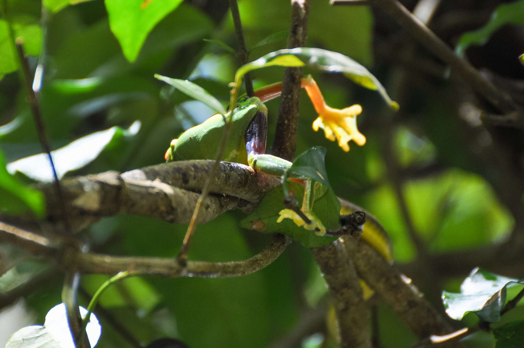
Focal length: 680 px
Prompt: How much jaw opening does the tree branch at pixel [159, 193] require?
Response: About 1.3 cm.

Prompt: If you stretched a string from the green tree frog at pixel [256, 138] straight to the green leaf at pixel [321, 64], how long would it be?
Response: About 7.1 cm.

